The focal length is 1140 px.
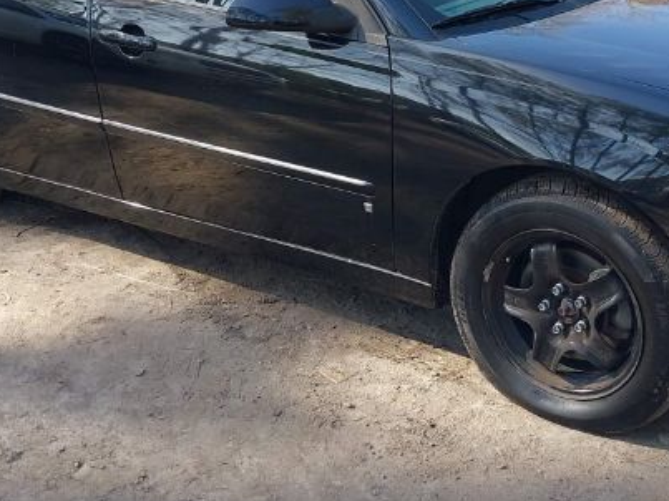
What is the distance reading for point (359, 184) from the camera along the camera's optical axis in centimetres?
348

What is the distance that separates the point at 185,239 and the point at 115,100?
25.4 inches

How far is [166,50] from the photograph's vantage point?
12.5 feet

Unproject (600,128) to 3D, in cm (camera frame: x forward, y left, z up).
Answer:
(296, -70, 32)

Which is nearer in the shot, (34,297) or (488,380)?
(488,380)

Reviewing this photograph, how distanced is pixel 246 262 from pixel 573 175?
1805 millimetres

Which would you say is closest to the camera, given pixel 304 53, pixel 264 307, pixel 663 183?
pixel 663 183

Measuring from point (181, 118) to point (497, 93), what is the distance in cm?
121

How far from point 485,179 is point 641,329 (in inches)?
23.9

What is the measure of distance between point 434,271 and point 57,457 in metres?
1.20

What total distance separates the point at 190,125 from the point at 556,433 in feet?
5.16

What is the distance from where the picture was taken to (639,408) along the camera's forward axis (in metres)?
3.11

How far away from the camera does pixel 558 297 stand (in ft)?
10.5

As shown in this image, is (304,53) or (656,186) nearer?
(656,186)

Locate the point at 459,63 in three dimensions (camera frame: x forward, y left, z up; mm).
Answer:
(3208, -356, 534)

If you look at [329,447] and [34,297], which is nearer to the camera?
[329,447]

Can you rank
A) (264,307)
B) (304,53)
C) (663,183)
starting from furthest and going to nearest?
1. (264,307)
2. (304,53)
3. (663,183)

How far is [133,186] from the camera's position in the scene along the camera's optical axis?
416 centimetres

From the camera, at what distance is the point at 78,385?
3734 millimetres

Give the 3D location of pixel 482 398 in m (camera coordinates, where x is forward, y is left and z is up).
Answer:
(3.51, -0.45, -0.45)

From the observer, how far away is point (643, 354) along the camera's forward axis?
3.05 meters

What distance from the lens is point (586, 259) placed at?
10.2 ft

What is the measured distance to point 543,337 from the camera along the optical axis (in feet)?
10.7
